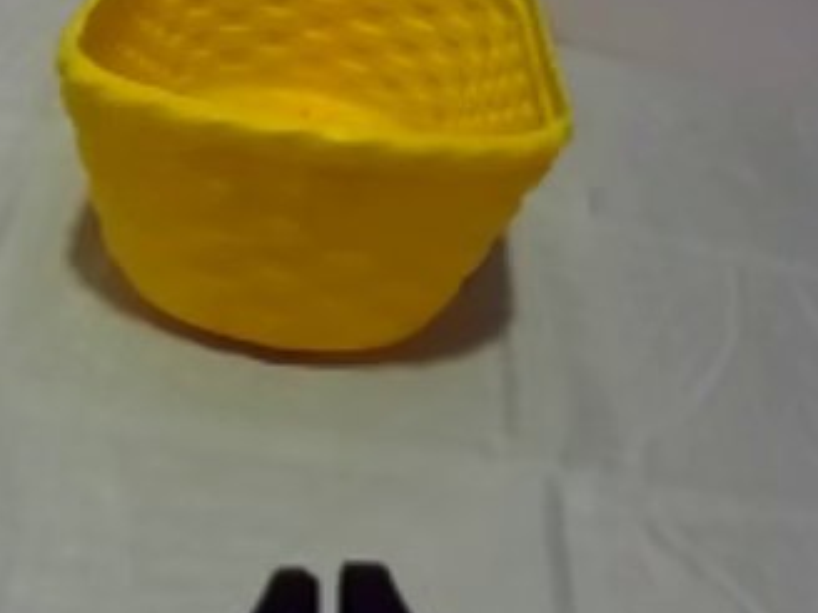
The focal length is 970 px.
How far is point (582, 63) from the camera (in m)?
0.59
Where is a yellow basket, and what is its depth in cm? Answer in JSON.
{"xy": [312, 85], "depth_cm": 48.3}
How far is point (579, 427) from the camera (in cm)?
37.3
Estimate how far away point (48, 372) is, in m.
0.34
